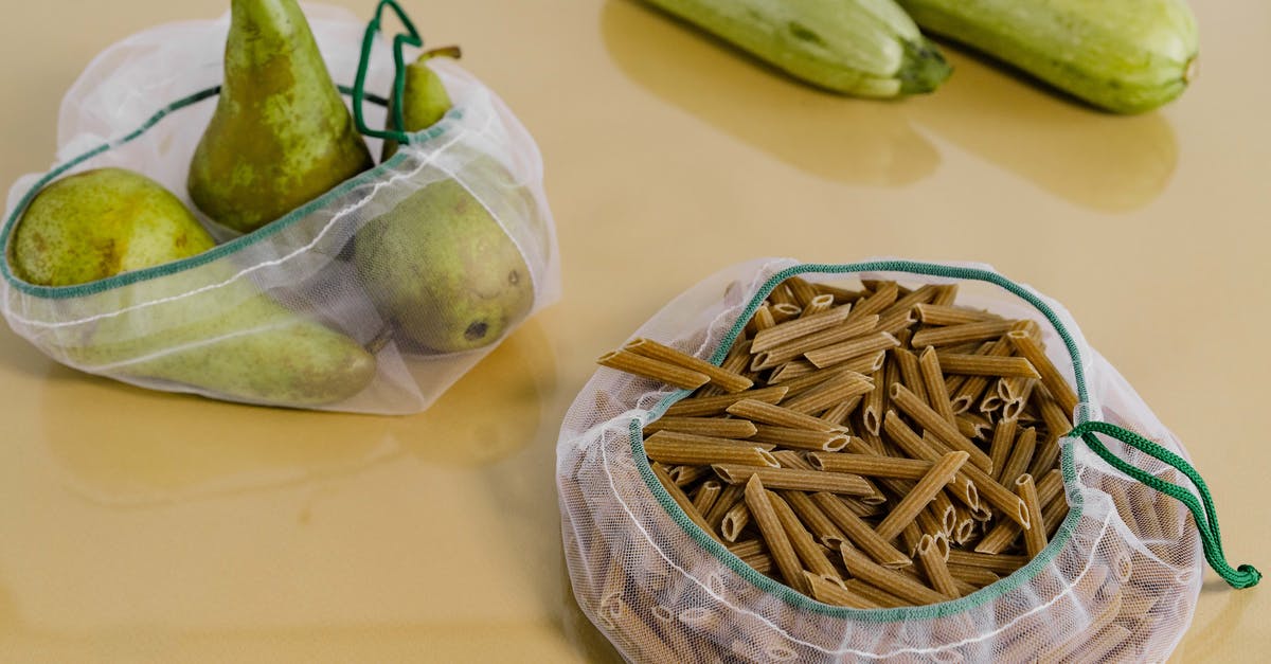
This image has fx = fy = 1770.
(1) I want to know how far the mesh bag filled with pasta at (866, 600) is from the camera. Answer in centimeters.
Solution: 47.7 centimeters
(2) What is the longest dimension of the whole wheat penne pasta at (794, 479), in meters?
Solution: 0.046 meters
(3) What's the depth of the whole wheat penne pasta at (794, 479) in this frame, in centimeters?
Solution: 50.5 centimeters
